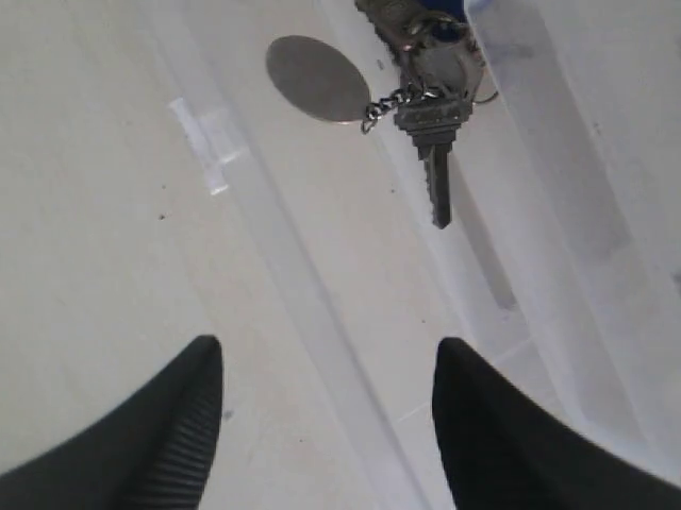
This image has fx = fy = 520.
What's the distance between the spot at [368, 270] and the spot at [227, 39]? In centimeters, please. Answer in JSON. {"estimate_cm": 13.4}
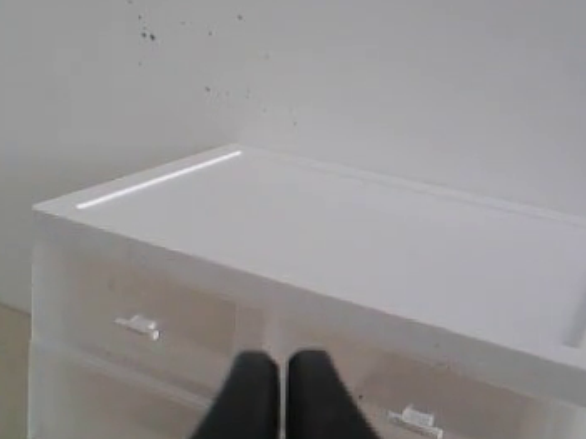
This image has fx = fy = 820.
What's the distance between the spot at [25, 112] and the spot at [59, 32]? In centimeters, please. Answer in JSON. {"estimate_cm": 9.5}
